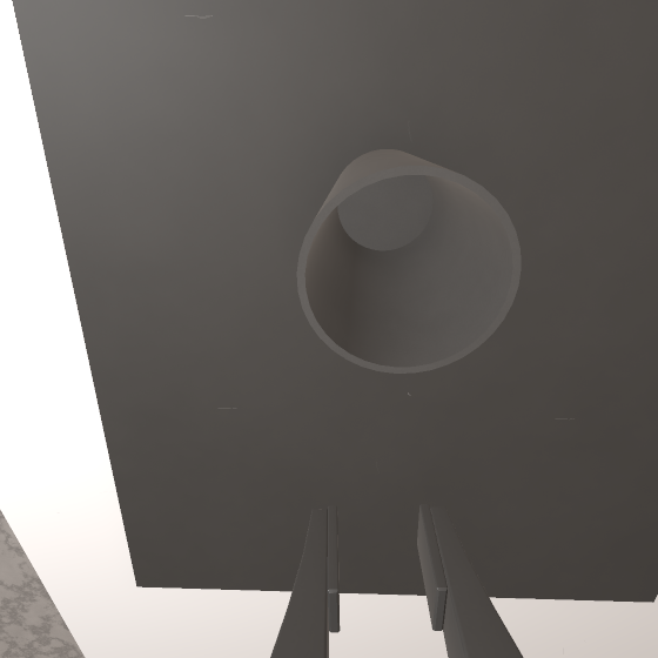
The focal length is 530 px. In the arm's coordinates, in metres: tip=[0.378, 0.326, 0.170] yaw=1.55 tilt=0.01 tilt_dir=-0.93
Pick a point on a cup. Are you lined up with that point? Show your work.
Cup: pixel (407, 264)
Going straight down, the gripper lands at: (363, 365)
Gap right in the image ~ 0.027 m
Gap up in the image ~ 0.011 m
Image right, in the arm's axes = (cos(yaw), sin(yaw)) = (cos(1.55), sin(1.55)) = (0.021, 1.000)
Image up, in the arm's axes = (-sin(yaw), cos(yaw)) = (-1.000, 0.021)
Move = gap right * image right + gap up * image up = 0.027 * (0.021, 1.000) + 0.011 * (-1.000, 0.021) = (-0.010, 0.027) m
New position = tip + move = (0.378, 0.326) + (-0.010, 0.027) = (0.368, 0.353) m
Length of the move = sqrt((-0.010)**2 + 0.027**2) = 0.029 m
Lined up (within 0.02 m)? 0.029 >= 0.02, so no
